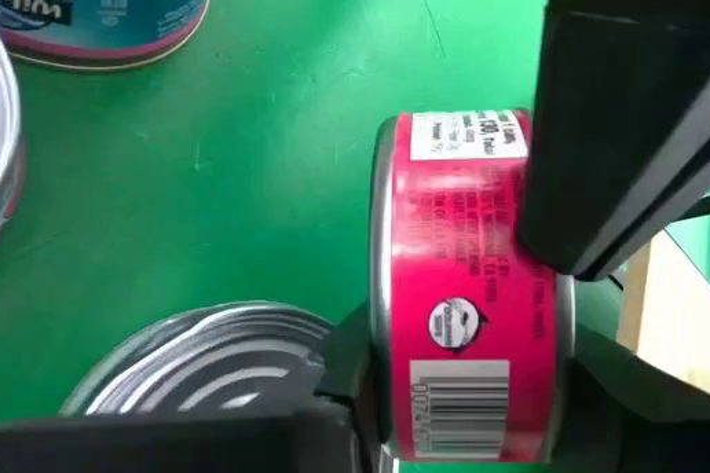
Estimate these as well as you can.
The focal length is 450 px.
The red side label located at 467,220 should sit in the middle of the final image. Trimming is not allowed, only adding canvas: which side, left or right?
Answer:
right
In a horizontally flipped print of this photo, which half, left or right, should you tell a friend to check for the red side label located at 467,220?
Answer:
left
